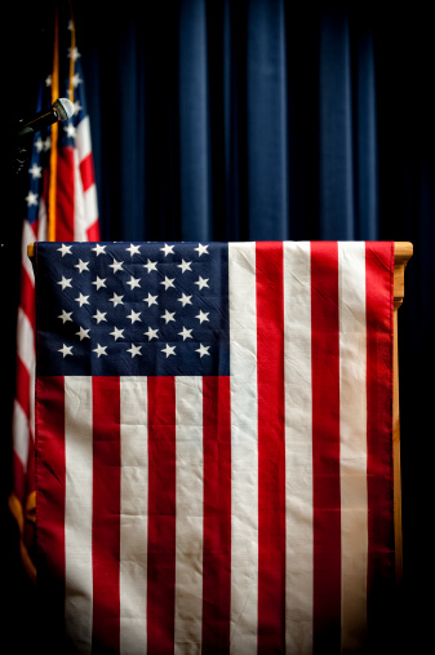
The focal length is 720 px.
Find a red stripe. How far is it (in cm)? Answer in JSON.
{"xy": [381, 429], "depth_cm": 177.4}
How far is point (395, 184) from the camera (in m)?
2.429
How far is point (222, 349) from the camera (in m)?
1.773
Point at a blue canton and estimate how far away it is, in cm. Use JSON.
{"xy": [133, 308], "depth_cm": 178.7}
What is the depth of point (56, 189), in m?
2.213
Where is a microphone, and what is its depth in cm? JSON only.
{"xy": [47, 118], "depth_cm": 168.1}
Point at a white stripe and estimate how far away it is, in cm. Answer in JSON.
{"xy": [354, 447], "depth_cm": 177.0}
